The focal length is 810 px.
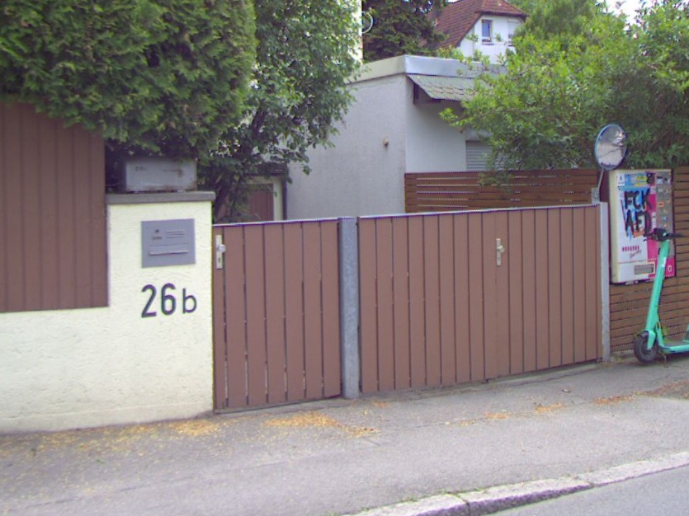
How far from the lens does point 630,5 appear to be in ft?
26.9

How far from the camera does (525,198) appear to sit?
844 centimetres

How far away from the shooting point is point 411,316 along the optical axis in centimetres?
647

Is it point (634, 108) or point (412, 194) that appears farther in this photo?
point (412, 194)

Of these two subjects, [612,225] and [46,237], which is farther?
[612,225]

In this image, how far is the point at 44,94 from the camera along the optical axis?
4346 mm

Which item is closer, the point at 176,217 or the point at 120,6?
the point at 120,6

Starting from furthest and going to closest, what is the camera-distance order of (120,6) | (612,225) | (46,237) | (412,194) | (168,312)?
(412,194) → (612,225) → (168,312) → (46,237) → (120,6)

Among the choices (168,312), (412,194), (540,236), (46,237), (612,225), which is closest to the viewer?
(46,237)

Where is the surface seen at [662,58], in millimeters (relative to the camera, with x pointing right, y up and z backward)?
(2980, 1822, -7724)

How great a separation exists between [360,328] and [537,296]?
1.95 meters

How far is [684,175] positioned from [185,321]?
5.95m

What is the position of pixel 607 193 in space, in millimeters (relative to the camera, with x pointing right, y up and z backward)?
(2424, 587, -7665)

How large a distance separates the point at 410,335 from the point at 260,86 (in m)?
2.57

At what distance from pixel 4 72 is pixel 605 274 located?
18.4ft

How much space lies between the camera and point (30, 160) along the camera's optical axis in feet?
15.4

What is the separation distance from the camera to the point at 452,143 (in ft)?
34.3

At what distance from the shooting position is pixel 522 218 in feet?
23.2

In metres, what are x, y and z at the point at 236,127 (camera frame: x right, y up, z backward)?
(-0.96, 1.10, -7.03)

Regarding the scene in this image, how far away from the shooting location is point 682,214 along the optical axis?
895cm

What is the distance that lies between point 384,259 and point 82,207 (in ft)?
7.75

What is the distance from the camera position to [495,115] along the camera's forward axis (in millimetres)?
8970

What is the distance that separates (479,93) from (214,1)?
190 inches
